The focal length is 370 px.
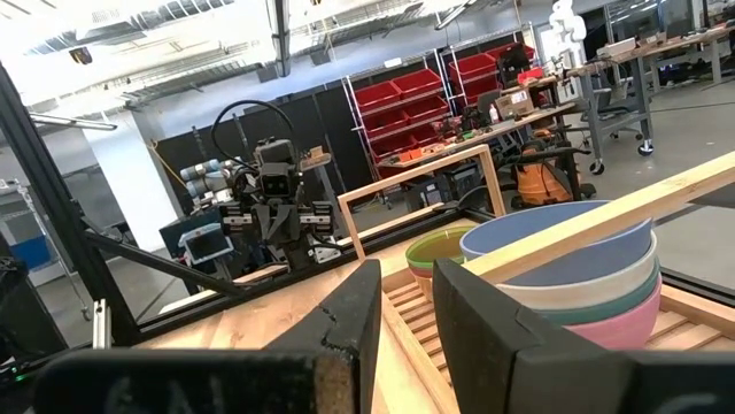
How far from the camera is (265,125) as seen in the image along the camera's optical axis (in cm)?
405.6

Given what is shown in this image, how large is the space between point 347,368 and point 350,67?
208.48 inches

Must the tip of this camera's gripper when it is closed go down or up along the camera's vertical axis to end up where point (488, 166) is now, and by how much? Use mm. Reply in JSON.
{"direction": "up", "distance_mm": 87}

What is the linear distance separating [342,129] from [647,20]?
405.7cm

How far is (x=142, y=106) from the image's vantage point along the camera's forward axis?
474.6cm

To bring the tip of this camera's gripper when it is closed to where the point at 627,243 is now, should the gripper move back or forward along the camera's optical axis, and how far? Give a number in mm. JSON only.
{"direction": "forward", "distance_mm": 154}

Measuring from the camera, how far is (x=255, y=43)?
4.634 meters

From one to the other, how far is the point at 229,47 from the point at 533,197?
12.900 ft

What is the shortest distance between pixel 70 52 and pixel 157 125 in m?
1.255

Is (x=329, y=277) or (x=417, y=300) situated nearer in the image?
(x=417, y=300)

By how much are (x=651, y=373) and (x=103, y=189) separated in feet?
18.660

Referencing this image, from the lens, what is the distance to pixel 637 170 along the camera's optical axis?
305.3 cm

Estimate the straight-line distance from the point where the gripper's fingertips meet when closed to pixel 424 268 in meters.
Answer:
0.377

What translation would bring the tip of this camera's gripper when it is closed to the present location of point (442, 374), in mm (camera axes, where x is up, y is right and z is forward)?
(-145, 62, 256)

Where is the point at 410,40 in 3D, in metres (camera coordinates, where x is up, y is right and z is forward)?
(2.284, 0.559, 5.026)

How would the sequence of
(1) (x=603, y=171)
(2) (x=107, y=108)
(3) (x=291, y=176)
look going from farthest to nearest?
(2) (x=107, y=108)
(1) (x=603, y=171)
(3) (x=291, y=176)

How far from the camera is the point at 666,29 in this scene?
443.1 cm

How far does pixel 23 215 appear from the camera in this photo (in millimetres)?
3875

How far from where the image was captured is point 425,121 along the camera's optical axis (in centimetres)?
422.2

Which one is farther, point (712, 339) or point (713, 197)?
point (713, 197)

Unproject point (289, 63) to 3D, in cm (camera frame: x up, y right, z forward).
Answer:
(193.3, -105.9, 492.9)

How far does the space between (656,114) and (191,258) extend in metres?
5.527

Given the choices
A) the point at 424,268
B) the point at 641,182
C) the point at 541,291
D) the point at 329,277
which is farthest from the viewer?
the point at 641,182

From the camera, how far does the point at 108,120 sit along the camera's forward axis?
4.566 meters

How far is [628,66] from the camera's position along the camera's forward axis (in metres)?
3.655

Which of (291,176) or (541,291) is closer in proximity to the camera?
(541,291)

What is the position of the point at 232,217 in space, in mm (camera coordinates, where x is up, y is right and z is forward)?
(-14, -220, 595)
